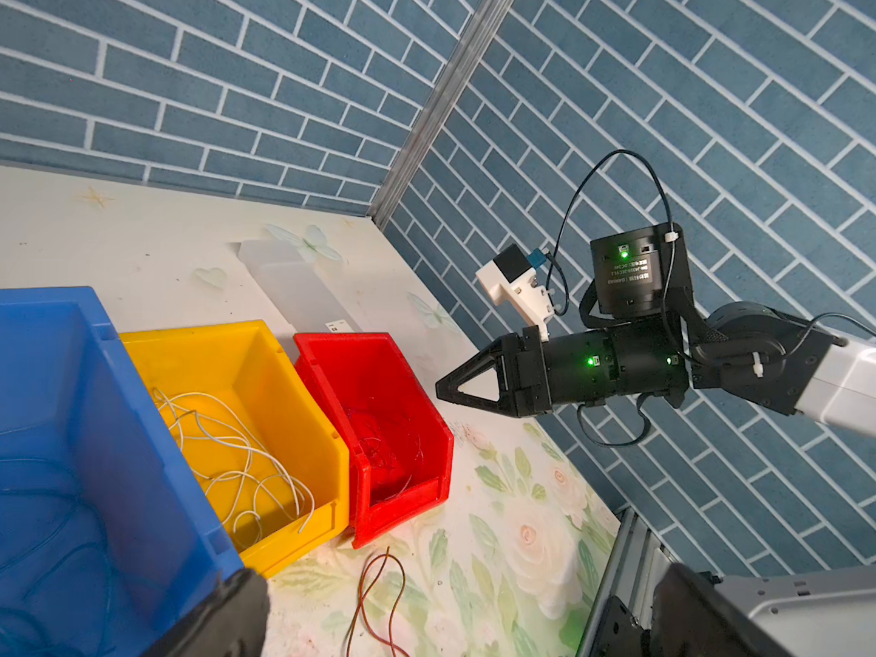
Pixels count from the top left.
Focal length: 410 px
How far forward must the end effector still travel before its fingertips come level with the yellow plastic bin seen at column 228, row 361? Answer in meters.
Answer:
0.245 m
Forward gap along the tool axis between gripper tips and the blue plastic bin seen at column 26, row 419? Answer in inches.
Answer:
6.0 in
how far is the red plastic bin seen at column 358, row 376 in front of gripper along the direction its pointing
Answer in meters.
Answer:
0.332 m
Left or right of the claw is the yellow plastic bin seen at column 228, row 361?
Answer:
Left
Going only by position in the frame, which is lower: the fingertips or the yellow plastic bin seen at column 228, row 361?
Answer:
The fingertips
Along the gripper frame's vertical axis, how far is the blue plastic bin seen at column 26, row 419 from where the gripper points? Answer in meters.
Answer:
0.072 m down
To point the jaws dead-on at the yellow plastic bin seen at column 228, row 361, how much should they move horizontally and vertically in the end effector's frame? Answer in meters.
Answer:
0.200 m left, 0.086 m down
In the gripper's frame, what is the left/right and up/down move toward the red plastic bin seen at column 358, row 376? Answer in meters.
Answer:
0.115 m left, 0.155 m down
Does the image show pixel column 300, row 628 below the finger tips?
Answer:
Yes
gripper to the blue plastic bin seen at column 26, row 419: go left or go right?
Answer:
Left
